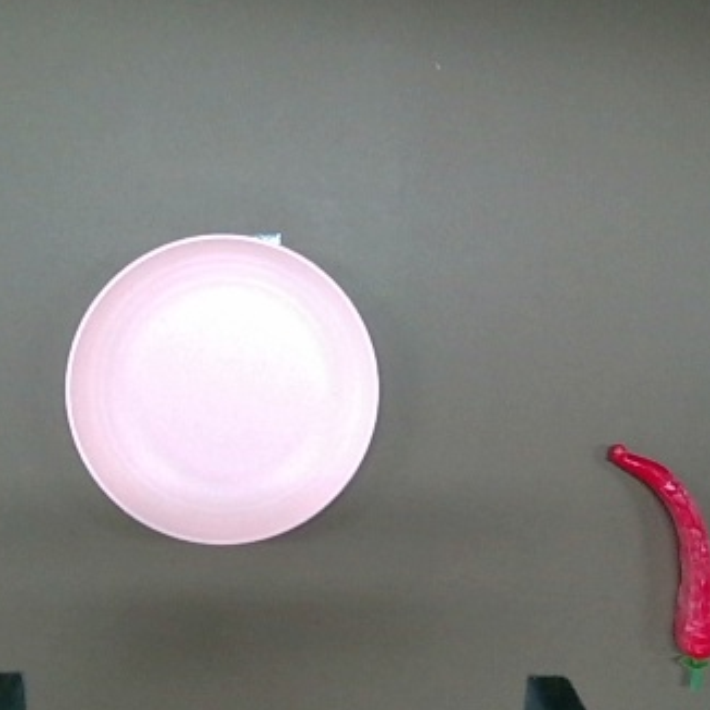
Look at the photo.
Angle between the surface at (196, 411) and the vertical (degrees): 88
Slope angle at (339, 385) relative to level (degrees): 27
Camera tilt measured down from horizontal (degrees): 84
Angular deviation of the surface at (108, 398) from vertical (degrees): 68
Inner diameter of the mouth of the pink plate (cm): 18.5
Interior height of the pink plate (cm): 1.7
